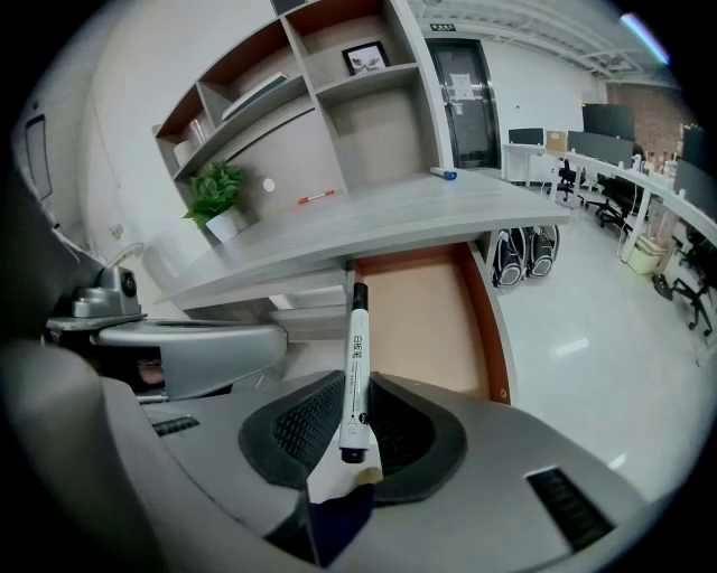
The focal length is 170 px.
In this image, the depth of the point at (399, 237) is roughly 15.3 cm.
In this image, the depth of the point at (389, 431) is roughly 7.4 cm.
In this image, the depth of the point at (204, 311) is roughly 52.4 cm.
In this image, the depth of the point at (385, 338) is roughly 24.3 cm.
